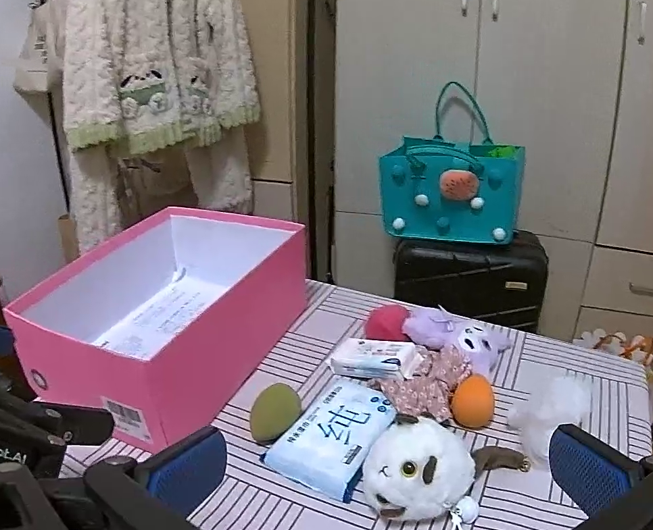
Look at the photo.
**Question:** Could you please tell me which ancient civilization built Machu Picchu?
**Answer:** The Inca

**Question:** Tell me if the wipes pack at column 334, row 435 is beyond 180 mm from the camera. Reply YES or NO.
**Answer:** YES.

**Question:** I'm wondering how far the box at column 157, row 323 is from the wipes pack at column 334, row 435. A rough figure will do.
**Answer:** About 295 mm.

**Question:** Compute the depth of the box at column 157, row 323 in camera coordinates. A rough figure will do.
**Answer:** About 593 mm.

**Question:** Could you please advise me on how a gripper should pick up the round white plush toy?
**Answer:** Squeeze its body gently

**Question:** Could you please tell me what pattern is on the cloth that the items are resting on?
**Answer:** Dark lines on white

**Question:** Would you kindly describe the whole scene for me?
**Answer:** An open pink box sits on a patterned cloth beside a cluster of small items, including soft packs, a round white plush toy, a purple plush toy and egg-shaped objects. Behind them, a teal bag rests on a black suitcase in front of pale cabinets, and fluffy clothing hangs on the left. Parts of a robot gripper show along the lower edges.

